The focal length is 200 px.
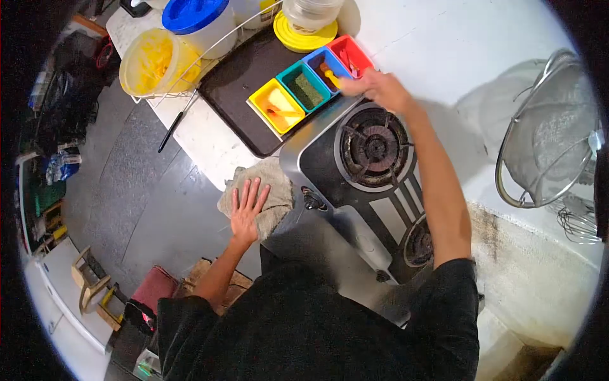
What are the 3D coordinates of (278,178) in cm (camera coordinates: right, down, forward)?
(-9.0, -4.1, 50.5)

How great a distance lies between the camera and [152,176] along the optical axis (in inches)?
43.59

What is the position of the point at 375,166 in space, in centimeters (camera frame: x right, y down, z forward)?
(15.8, -6.9, 47.1)

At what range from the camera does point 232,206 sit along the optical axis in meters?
0.493

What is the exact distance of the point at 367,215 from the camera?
20.17 inches

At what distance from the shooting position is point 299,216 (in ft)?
1.801

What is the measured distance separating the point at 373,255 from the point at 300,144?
39.2 centimetres

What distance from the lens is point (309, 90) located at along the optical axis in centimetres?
49.0

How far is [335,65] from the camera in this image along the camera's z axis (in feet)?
1.477

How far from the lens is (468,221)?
0.765 ft

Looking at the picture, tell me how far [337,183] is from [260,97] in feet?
0.951

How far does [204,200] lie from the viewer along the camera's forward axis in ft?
3.995

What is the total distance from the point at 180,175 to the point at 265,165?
103.9cm

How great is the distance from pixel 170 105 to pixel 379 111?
0.599 m

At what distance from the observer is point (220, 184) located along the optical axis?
1.752 ft

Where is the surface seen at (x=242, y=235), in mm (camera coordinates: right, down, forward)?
(-185, 107, 483)

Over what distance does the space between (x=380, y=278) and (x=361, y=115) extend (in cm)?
54.7
